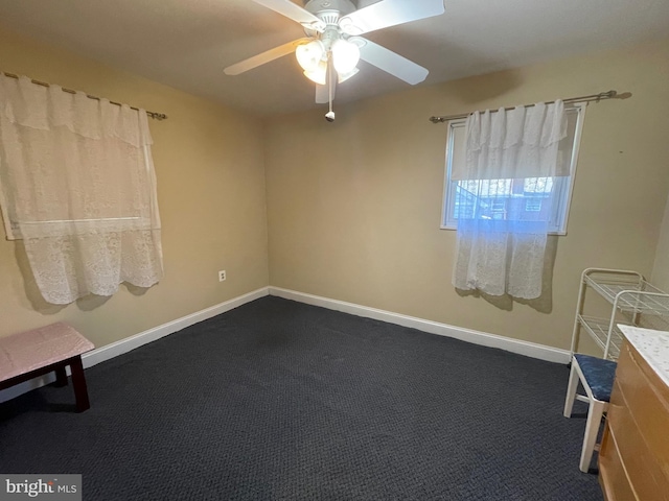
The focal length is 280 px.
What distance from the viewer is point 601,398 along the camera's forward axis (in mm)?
1234

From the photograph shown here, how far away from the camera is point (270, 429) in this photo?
154 cm

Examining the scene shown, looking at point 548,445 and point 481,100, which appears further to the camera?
point 481,100

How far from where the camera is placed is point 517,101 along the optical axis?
2.08m

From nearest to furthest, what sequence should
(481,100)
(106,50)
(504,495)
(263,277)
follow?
(504,495) → (106,50) → (481,100) → (263,277)

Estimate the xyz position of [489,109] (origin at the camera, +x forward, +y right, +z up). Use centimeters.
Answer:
(217, 119, 109)

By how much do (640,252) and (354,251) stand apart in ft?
7.00

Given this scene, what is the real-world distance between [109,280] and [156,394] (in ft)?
3.08

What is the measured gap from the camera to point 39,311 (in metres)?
1.88

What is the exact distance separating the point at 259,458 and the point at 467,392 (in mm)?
1326

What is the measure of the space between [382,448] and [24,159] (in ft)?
8.70

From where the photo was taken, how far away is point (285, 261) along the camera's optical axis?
3.52m

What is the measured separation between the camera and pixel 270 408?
170 centimetres

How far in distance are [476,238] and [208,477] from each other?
2.27 m

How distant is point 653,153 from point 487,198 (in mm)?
938

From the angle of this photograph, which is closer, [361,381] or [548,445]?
[548,445]

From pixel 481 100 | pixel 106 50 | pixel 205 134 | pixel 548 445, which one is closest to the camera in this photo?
pixel 548 445

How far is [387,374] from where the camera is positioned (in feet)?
6.74

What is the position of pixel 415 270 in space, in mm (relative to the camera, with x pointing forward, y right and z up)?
(2680, 769, -194)

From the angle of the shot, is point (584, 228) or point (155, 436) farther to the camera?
point (584, 228)

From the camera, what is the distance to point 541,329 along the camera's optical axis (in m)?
2.22

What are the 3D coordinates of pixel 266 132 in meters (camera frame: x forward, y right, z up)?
(3.36, -0.81, 1.41)

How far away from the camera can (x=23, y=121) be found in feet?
5.52
